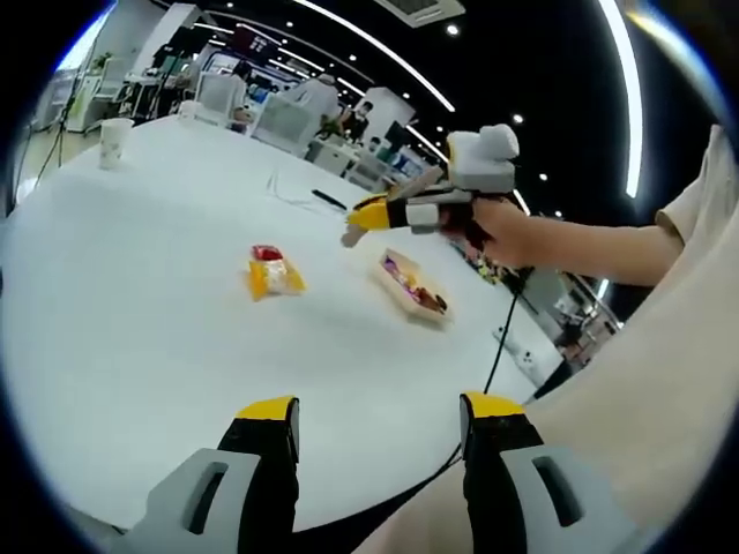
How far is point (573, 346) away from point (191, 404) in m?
5.65

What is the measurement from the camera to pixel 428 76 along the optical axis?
298.4 cm

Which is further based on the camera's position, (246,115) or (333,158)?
(333,158)

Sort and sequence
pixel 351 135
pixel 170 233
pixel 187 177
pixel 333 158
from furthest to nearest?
pixel 351 135 > pixel 333 158 > pixel 187 177 > pixel 170 233

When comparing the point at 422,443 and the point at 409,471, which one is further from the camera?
the point at 422,443

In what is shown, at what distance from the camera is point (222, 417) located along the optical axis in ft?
0.45

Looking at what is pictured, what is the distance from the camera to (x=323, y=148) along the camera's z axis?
254.4 cm

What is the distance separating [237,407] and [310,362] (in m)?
0.10

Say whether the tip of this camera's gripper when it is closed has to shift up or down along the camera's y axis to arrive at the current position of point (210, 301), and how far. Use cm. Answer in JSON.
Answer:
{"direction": "up", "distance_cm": 3.1}

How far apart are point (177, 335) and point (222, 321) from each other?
0.05 meters

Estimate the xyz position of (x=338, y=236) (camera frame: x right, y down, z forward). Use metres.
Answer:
(-0.081, -0.105, 0.536)

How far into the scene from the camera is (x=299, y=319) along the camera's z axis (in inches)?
10.85

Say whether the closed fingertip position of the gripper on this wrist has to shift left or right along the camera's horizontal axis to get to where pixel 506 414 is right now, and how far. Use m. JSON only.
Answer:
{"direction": "right", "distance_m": 0.056}

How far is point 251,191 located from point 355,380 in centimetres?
43.6

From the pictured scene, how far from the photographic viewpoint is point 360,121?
3583mm

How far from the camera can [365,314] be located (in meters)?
0.36

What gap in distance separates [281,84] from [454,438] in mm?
6393

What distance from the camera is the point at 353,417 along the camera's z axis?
8.43 inches

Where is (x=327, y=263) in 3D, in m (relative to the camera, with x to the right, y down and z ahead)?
(-0.082, -0.033, 0.413)

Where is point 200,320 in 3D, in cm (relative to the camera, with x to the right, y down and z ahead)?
(-16.5, 3.5, 18.7)

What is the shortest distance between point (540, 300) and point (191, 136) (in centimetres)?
596.0

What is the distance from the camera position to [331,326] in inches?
11.85

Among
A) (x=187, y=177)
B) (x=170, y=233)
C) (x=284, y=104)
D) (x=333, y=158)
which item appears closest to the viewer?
(x=170, y=233)

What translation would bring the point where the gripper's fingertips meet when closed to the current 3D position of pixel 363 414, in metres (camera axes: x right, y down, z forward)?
(-0.010, 0.083, 0.098)

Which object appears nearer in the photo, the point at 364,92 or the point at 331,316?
the point at 331,316

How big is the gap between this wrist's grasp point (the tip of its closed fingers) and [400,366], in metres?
0.21

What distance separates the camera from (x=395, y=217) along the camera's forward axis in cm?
24.6
